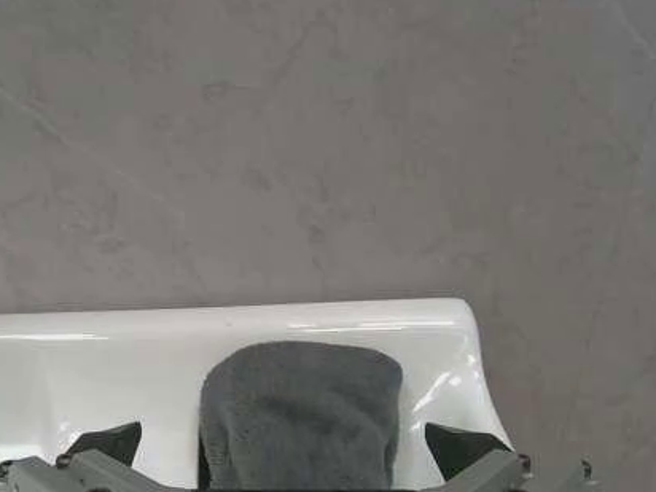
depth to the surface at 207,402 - 265 millimeters.
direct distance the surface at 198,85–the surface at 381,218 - 109 millimeters.
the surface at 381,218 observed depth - 315 millimeters.
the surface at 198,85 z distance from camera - 275 millimeters.
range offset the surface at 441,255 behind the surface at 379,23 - 53 millimeters.
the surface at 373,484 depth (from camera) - 242 millimeters.
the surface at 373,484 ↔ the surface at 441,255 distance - 130 millimeters.
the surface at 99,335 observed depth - 302 millimeters.
